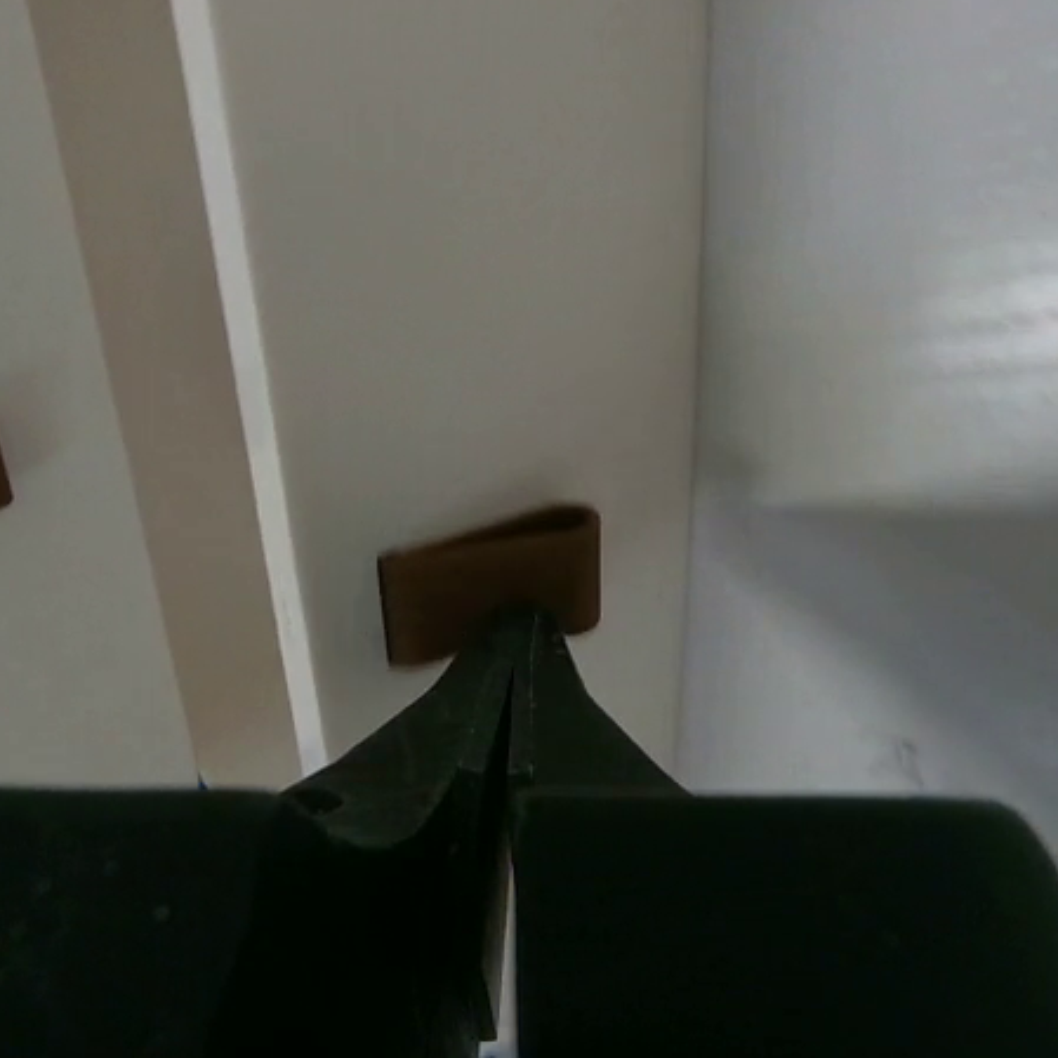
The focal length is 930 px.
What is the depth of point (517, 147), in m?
0.132
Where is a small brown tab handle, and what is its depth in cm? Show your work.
Pixel: (488, 580)
Edge pixels: (382, 605), (600, 563)
Size in the image = sqrt((600 - 382)**2 + (605 - 563)**2) = 222 px
True size ~ 3.6 cm
Distance from the camera = focal length * true size / size in the image = 930 * 3.6 / 222 = 15.1 cm
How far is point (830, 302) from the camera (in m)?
0.138
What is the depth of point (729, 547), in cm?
17.1
